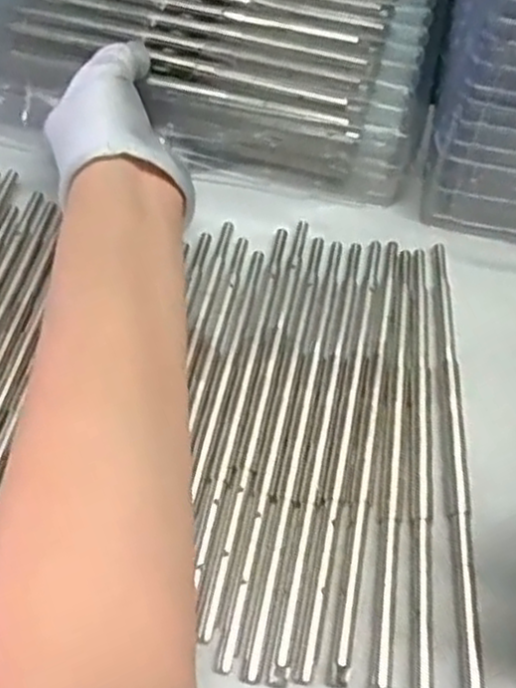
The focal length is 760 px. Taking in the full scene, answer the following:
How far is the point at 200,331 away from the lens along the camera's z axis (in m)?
0.376

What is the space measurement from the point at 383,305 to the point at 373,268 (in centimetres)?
2.3

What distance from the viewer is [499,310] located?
0.386m

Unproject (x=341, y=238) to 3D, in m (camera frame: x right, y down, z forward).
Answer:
(0.044, -0.056, 0.407)

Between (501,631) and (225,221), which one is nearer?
(501,631)

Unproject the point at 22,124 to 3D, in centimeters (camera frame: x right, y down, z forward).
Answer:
(-13.0, -12.1, 41.4)

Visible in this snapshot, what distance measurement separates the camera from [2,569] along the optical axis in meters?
0.233

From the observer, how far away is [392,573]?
12.59 inches

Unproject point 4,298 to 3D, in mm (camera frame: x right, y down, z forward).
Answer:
(-130, -23, 386)

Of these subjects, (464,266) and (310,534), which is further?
(464,266)

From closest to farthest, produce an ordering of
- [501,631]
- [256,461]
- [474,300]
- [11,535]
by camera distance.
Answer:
[11,535] < [501,631] < [256,461] < [474,300]

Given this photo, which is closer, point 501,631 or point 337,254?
point 501,631

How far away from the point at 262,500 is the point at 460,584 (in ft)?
0.287

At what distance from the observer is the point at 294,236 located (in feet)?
1.335

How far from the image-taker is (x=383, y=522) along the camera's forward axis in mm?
329

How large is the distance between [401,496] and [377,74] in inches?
9.28

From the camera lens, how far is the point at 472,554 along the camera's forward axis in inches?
12.70

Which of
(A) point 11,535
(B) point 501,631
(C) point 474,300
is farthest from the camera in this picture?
(C) point 474,300

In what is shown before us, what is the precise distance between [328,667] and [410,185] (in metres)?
0.249

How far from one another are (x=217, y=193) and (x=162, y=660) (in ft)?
0.820

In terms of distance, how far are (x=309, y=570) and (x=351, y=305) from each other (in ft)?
0.434

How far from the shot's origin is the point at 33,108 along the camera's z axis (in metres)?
0.411

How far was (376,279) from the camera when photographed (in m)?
0.391
